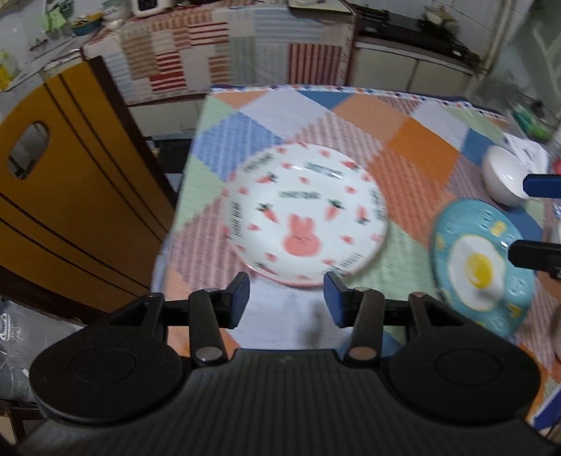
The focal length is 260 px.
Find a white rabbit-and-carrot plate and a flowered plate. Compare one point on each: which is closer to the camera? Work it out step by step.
White rabbit-and-carrot plate: at (304, 213), depth: about 33.0 cm
Flowered plate: at (478, 281), depth: about 25.9 cm
Depths: 25.9 < 33.0
Closer to the camera: flowered plate
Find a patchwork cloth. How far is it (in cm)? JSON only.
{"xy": [423, 148], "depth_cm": 41.0}
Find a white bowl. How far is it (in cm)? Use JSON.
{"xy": [503, 171], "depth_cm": 35.3}
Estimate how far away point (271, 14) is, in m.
0.869
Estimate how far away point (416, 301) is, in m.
0.086
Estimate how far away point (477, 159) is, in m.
0.403
